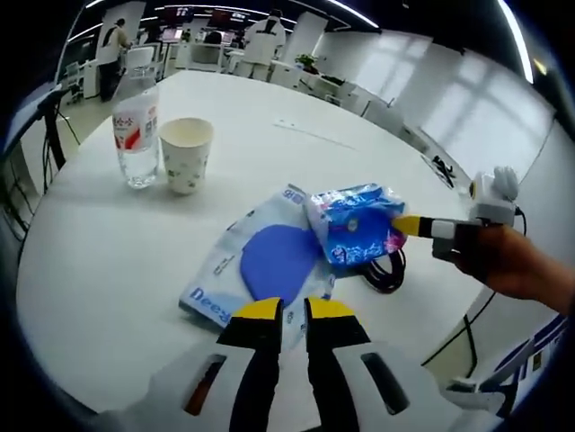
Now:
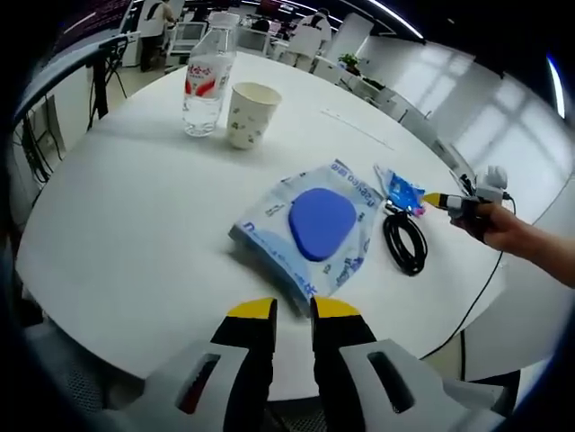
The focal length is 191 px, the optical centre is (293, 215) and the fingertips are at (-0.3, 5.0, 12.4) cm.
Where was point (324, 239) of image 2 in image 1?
[283, 284]
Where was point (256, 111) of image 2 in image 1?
[186, 155]
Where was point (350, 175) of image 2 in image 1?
[306, 199]
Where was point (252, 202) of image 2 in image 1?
[198, 263]
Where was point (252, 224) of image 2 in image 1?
[201, 289]
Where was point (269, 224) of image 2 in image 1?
[220, 284]
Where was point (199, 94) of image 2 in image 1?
[129, 147]
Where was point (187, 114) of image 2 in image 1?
[124, 168]
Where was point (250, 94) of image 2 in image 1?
[178, 138]
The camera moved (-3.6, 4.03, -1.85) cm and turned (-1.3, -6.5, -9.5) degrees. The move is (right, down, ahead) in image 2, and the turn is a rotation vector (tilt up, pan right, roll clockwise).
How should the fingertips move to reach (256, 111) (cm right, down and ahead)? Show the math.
Match in image 1: (186, 155)
Lens distortion: too large to triangulate
Estimated depth ≈ 19.6 cm
Right of the camera ≈ -4.3 cm
Down from the camera ≈ -12.1 cm
Offset = (right, down, depth) - fingertips = (-4.3, -12.1, 19.6) - (-0.3, 5.0, 12.4) = (-4.0, -17.1, 7.2) cm
Between the fingers? no
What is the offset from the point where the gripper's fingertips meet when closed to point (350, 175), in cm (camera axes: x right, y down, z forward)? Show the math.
Match in image 1: (306, 199)
Lens distortion: too large to triangulate
Estimated depth ≈ 28.1 cm
Right of the camera ≈ 8.8 cm
Down from the camera ≈ -6.2 cm
Offset = (right, down, depth) - fingertips = (8.8, -6.2, 28.1) - (-0.3, 5.0, 12.4) = (9.1, -11.2, 15.7) cm
Between the fingers? no
